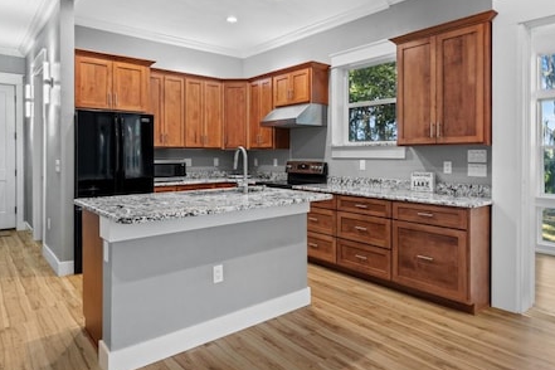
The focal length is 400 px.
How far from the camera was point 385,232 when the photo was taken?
3.71 meters

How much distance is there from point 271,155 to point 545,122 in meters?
3.78

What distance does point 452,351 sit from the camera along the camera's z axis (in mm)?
2604

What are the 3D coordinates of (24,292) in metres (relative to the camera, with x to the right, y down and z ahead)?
(-2.30, 0.96, 3.75)

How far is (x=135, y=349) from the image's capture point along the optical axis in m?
2.45

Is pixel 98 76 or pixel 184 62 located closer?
pixel 98 76

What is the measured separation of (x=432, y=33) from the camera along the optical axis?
344 centimetres

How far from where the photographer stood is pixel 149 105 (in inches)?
201

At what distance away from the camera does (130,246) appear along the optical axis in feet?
7.87

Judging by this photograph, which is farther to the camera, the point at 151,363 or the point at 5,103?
the point at 5,103

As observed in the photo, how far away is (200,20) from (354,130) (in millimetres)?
2396

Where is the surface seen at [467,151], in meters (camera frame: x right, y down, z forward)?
(1.74, -0.31, 3.56)

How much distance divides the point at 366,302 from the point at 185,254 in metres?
1.67

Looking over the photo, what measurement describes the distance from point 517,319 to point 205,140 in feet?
14.2

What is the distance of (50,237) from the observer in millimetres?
4657

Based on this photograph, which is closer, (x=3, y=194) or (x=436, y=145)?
(x=436, y=145)

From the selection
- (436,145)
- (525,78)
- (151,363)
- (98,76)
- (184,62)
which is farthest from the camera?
(184,62)

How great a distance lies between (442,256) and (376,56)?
2.30m

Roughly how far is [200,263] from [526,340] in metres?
2.27

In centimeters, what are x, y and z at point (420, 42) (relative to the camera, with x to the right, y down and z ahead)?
(134, -134, 356)

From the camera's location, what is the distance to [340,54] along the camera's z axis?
4.75 meters

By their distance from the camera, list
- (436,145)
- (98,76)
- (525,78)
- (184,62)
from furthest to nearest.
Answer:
(184,62)
(98,76)
(436,145)
(525,78)

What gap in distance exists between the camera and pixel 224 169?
21.2 feet
